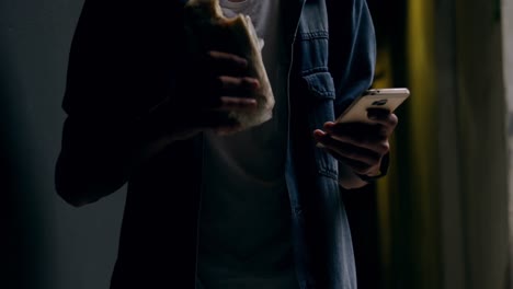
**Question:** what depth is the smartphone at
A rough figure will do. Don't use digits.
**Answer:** Four feet

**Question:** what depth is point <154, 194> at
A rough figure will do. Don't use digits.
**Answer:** Four feet

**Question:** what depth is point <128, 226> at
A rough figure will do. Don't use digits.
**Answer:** Four feet

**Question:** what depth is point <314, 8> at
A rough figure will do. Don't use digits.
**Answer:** Five feet

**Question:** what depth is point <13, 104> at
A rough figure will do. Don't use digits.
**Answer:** Five feet

